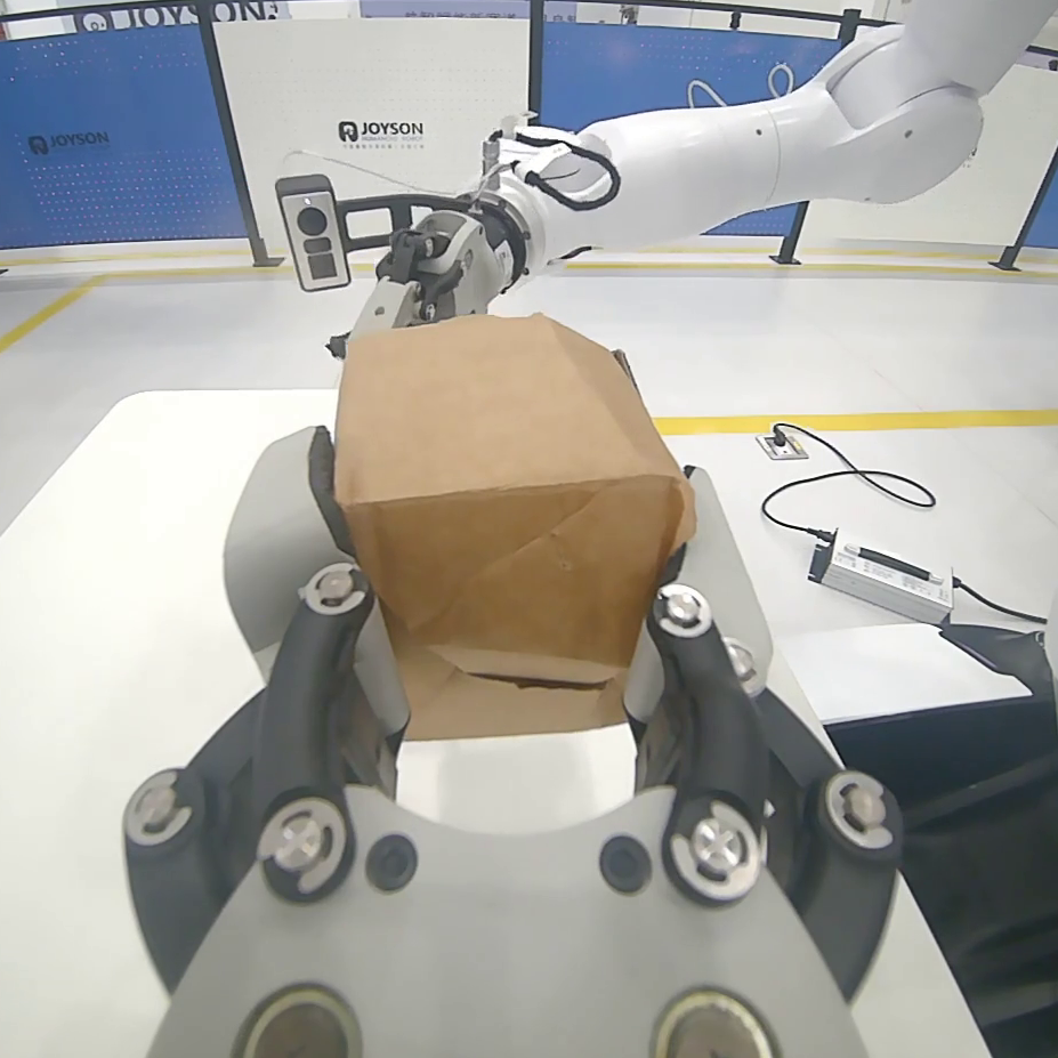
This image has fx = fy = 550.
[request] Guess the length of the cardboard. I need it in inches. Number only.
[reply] 3.9
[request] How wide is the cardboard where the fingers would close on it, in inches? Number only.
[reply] 2.5
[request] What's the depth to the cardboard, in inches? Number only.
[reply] 3.9
